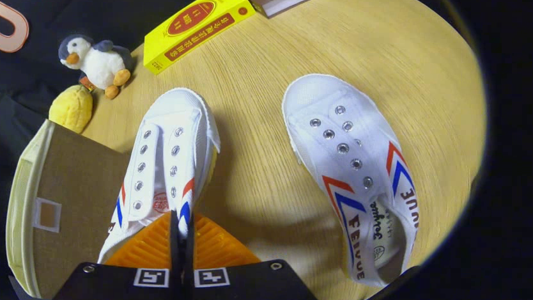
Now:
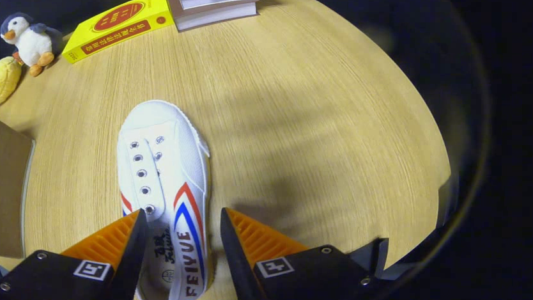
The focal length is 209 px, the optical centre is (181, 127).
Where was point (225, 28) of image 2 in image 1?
[311, 7]
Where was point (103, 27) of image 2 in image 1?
[180, 30]
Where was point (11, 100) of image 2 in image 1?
[89, 128]
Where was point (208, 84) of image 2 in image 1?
[337, 59]
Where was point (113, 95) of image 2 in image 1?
[235, 91]
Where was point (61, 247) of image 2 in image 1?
hidden
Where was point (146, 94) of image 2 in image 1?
[276, 81]
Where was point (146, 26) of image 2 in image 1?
[230, 19]
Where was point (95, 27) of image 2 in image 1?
[170, 32]
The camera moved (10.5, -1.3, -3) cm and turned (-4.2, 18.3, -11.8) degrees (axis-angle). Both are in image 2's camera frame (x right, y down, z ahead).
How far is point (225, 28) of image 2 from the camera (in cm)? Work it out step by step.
In image 1: (311, 7)
Lens distortion: too large to triangulate
Depth by eye ≈ 33.2 cm
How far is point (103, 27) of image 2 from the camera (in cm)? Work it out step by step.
In image 1: (180, 30)
Lens distortion: too large to triangulate
Depth by eye ≈ 39.6 cm
